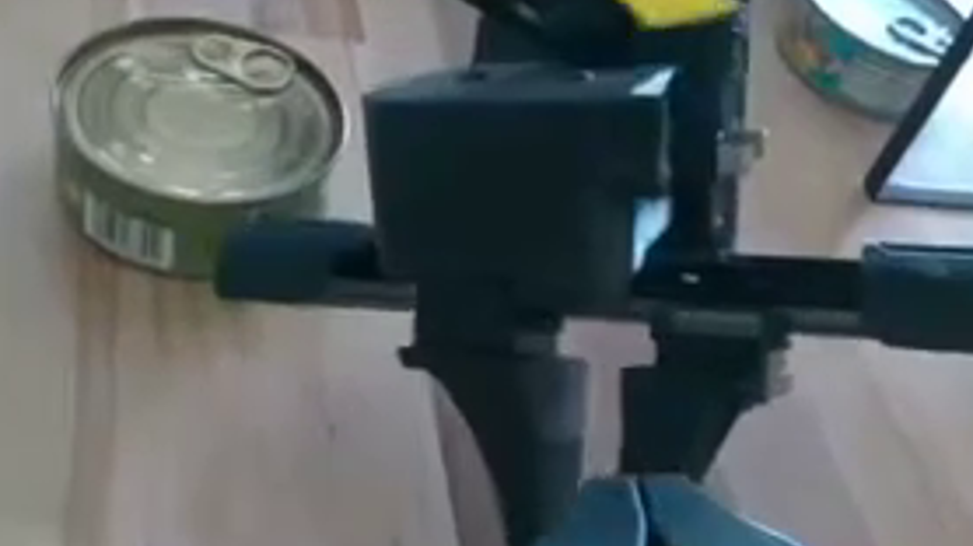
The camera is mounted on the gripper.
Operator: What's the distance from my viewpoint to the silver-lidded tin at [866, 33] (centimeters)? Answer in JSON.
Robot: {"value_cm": 49.4}
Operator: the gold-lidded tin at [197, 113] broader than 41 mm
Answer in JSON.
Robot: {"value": true}
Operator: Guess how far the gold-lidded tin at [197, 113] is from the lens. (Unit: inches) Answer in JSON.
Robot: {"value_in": 13.5}
